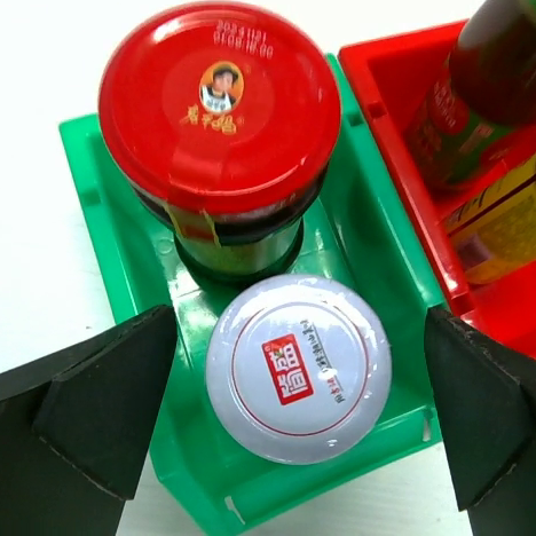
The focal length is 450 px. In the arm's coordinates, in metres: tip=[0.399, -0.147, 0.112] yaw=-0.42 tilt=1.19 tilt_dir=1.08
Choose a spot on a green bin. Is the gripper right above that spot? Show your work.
Green bin: pixel (86, 181)
Going straight down, the gripper lands at: (297, 316)
Error right in the image ≈ -0.079 m
Error up in the image ≈ 0.052 m
Image right, in the arm's axes = (cos(yaw), sin(yaw)) = (cos(-0.42), sin(-0.42)) = (0.913, -0.408)
Image up, in the arm's axes = (-sin(yaw), cos(yaw)) = (0.408, 0.913)
Move = error right × image right + error up × image up = -0.079 × (0.913, -0.408) + 0.052 × (0.408, 0.913) = (-0.051, 0.080) m
New position = tip + move = (0.399, -0.147) + (-0.051, 0.080) = (0.348, -0.067) m
Distance to move = √((-0.051)² + 0.080²) = 0.095 m
Lined up (within 0.02 m)? 0.095 ≥ 0.02, so no
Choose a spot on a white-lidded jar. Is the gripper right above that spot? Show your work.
White-lidded jar: pixel (299, 367)
Going straight down, the gripper lands at: (297, 316)
Error right in the image ≈ 0.001 m
Error up in the image ≈ -0.017 m
Image right, in the arm's axes = (cos(yaw), sin(yaw)) = (cos(-0.42), sin(-0.42)) = (0.913, -0.408)
Image up, in the arm's axes = (-sin(yaw), cos(yaw)) = (0.408, 0.913)
Move = error right × image right + error up × image up = 0.001 × (0.913, -0.408) + (-0.017) × (0.408, 0.913) = (-0.006, -0.016) m
New position = tip + move = (0.399, -0.147) + (-0.006, -0.016) = (0.393, -0.163) m
Distance to move = √((-0.006)² + (-0.016)²) = 0.017 m
Lined up (within 0.02 m)? 0.017 < 0.02, so yes
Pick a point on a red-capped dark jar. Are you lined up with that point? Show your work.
Red-capped dark jar: pixel (219, 107)
Going straight down, the gripper lands at: (297, 316)
Error right in the image ≈ -0.027 m
Error up in the image ≈ 0.047 m
Image right, in the arm's axes = (cos(yaw), sin(yaw)) = (cos(-0.42), sin(-0.42)) = (0.913, -0.408)
Image up, in the arm's axes = (-sin(yaw), cos(yaw)) = (0.408, 0.913)
Move = error right × image right + error up × image up = -0.027 × (0.913, -0.408) + 0.047 × (0.408, 0.913) = (-0.005, 0.054) m
New position = tip + move = (0.399, -0.147) + (-0.005, 0.054) = (0.394, -0.093) m
Distance to move = √((-0.005)² + 0.054²) = 0.054 m
Lined up (within 0.02 m)? 0.054 ≥ 0.02, so no
